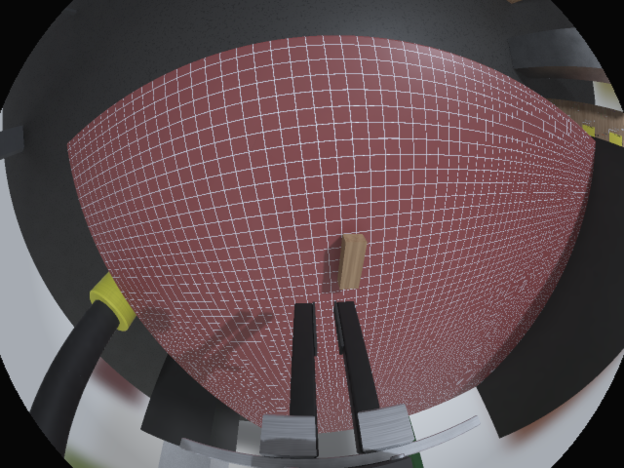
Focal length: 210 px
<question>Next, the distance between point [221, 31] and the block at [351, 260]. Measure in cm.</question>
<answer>114.8 cm</answer>
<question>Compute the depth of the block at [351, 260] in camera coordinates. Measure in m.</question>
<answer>0.177 m</answer>
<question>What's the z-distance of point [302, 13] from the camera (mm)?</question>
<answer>568 mm</answer>
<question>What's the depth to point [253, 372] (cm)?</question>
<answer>29.2 cm</answer>
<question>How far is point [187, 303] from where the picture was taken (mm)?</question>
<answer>213 mm</answer>
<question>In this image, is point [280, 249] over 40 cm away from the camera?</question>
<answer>No</answer>
